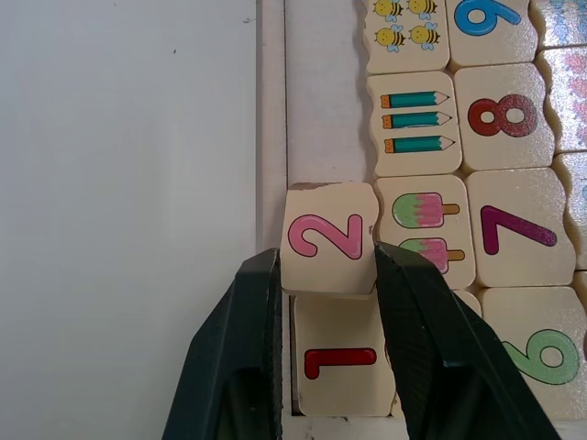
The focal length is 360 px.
depth of point (398, 203)
I need it in inches. Answer in JSON. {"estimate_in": 4.5}
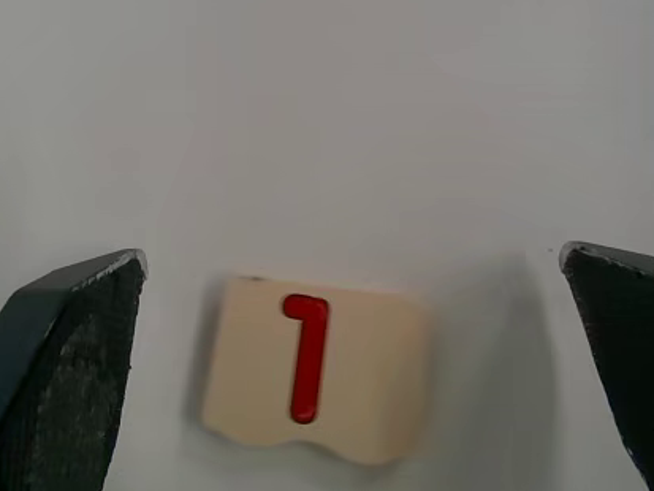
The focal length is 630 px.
depth of point (578, 436)
I need it in inches. Answer in JSON. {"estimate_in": 4.1}
